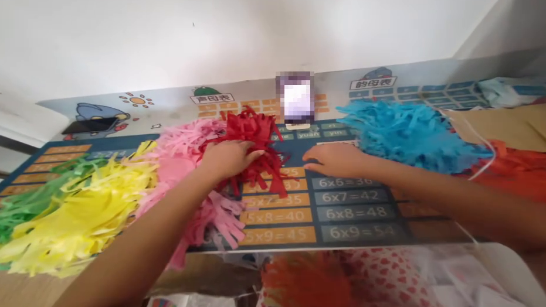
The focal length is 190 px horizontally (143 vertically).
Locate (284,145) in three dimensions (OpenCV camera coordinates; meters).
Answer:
(0.030, -0.028, 0.473)

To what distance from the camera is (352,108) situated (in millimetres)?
528

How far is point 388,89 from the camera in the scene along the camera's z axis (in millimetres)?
527

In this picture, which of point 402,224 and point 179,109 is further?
point 179,109

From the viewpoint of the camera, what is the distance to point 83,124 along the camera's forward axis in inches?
25.85

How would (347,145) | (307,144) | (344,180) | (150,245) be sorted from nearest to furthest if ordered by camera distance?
(150,245) < (347,145) < (344,180) < (307,144)

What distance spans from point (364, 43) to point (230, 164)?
0.47 meters

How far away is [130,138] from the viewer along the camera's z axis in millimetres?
580

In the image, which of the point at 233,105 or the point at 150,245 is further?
the point at 233,105

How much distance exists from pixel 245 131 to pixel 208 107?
225mm

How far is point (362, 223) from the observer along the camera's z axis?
0.35 m

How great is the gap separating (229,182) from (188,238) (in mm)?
144

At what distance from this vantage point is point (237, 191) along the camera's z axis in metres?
0.42

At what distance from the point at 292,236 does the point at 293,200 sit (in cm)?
7.9

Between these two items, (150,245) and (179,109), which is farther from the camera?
(179,109)

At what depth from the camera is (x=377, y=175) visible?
11.22 inches

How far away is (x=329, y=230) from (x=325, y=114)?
1.230 ft

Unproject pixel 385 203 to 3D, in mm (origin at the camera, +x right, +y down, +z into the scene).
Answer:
(215, 126, 363)

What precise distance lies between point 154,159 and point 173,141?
0.07 m

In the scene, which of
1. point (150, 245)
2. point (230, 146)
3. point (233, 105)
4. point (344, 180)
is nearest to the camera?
point (150, 245)

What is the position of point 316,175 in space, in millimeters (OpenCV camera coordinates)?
(97, 62, 412)

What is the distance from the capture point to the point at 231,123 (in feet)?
1.65

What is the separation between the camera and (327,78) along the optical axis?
488 millimetres
